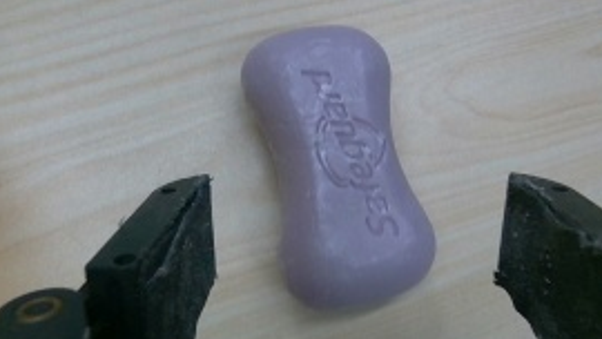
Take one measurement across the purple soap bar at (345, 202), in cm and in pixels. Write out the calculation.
Physical size ≈ 9.3 cm
Opposite edges: (299, 29), (372, 303)
Size in the image = √((372 - 299)² + (303 - 29)²) = 284 px
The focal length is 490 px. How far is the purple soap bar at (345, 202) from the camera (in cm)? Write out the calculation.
Distance from the camera = focal length × physical size / size in the image = 490 × 9.3 / 284 = 16.0 cm
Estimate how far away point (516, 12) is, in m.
0.214
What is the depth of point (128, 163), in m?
0.166
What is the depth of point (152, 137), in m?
0.170
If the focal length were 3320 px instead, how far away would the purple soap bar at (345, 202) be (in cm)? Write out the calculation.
Distance from the camera = focal length × physical size / size in the image = 3320 × 9.3 / 284 = 108.7 cm
